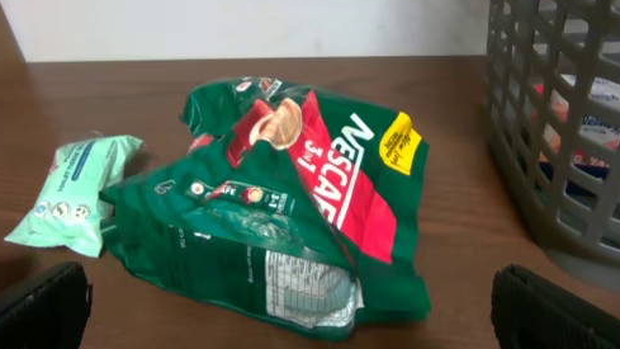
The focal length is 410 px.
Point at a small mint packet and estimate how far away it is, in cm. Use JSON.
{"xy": [72, 193], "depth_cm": 33.3}
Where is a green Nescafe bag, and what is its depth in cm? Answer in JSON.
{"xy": [288, 210], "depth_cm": 23.9}
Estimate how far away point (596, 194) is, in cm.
23.0
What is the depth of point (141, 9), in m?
0.611
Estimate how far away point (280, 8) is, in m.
0.587
